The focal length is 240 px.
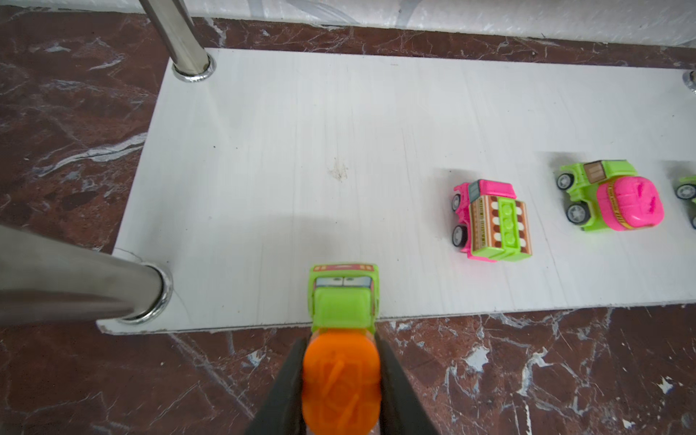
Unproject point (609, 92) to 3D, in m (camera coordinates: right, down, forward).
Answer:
(0.237, -0.104, 0.220)

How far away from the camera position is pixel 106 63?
268mm

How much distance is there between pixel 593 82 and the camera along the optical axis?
0.730 feet

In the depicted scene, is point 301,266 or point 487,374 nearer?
point 301,266

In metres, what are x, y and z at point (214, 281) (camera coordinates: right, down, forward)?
(-0.075, 0.034, 0.138)

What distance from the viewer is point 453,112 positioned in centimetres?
19.6

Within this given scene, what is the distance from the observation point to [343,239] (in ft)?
0.499

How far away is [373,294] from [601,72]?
0.310 metres

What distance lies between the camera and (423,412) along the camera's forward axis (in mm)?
61

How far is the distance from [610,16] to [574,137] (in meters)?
0.340

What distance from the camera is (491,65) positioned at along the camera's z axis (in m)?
0.220

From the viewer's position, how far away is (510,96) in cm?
20.8

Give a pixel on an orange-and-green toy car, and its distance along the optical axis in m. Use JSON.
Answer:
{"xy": [341, 308], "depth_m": 0.084}

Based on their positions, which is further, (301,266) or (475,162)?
(475,162)

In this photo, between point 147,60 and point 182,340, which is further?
point 147,60

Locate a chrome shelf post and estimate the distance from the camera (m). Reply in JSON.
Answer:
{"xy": [75, 278], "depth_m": 0.091}

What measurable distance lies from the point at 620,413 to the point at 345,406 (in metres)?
0.258

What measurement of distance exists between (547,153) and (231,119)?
0.241 metres

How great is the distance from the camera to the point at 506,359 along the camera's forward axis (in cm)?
19.7
